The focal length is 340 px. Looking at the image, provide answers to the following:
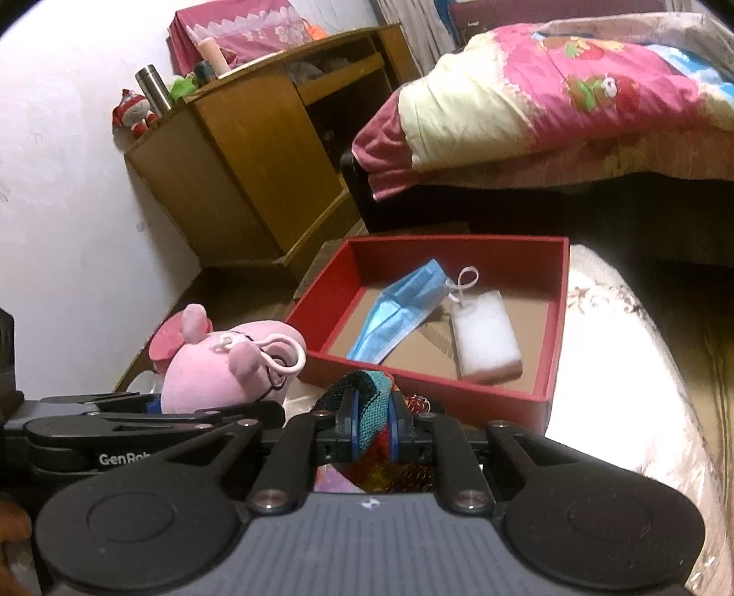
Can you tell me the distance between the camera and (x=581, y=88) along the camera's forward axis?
11.58 inches

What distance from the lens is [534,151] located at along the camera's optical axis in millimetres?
370

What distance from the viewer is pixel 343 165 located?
52.3 centimetres

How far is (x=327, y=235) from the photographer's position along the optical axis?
1.035 metres

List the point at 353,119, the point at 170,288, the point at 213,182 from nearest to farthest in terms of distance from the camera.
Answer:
the point at 213,182 → the point at 170,288 → the point at 353,119

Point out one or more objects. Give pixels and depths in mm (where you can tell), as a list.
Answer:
- white sponge [486,339]: 313 mm
- multicoloured knitted cloth [367,404]
- red box [555,321]
- blue face mask [399,312]: 388 mm
- wooden cabinet [248,151]: 738 mm

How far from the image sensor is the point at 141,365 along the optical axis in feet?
3.104

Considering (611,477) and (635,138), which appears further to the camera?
(635,138)

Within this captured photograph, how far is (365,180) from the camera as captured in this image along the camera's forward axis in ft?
1.740

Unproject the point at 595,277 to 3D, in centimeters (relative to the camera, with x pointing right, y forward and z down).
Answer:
(26.1, 33.3, -4.8)

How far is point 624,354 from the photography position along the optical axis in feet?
0.856

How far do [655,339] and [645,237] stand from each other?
0.791 ft

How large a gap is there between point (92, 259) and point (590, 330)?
3.936 ft

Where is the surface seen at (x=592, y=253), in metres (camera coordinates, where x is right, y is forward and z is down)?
(0.283, 0.362, -0.084)

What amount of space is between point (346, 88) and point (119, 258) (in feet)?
3.848

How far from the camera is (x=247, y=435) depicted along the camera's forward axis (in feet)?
0.268

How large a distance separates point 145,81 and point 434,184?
2.831ft

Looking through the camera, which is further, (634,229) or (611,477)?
(634,229)
